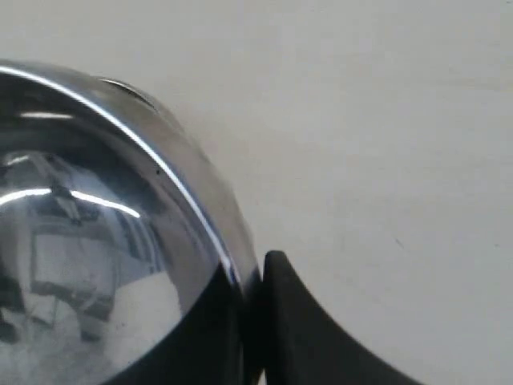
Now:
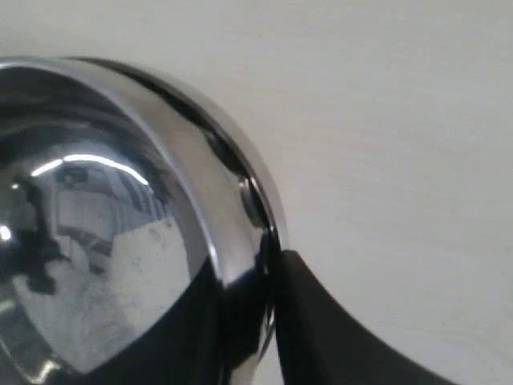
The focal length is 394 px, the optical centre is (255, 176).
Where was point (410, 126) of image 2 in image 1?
[277, 136]
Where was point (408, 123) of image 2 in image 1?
[275, 135]
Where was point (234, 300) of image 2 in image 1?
on the gripper
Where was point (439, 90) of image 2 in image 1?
[289, 116]
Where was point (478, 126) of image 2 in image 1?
[311, 134]
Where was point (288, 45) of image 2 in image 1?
[211, 96]
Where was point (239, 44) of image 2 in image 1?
[185, 97]
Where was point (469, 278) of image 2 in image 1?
[316, 224]
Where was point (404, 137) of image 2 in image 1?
[274, 143]
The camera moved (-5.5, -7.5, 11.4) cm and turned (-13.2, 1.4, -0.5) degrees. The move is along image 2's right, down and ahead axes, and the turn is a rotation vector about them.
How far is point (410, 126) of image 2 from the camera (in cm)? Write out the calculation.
Same point in image 1: (277, 136)
Lens distortion: small
With the camera's turn undone = (277, 136) rotated by (13.2, -1.4, 0.5) degrees = (269, 41)
Shift in x = 269 - 410 = -141 px
Pixels from centre = 269 - 255 = 14 px
Depth = (focal length × move right - pixels from centre × move ahead) / shift = (394 × (-5.5) - 14 × 11.4) / (-141) = (-2167 - 159.6) / (-141) = -2326.6 / (-141) = 16.5 cm
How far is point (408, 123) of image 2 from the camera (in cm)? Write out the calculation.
Same point in image 1: (275, 135)
Lens distortion: small
With the camera's turn undone = (275, 135) rotated by (13.2, -1.4, 0.5) degrees = (267, 39)
Shift in x = 267 - 408 = -141 px
Pixels from centre = 267 - 255 = 12 px
Depth = (focal length × move right - pixels from centre × move ahead) / shift = (394 × (-5.5) - 12 × 11.4) / (-141) = (-2167 - 136.8) / (-141) = -2303.8 / (-141) = 16.3 cm
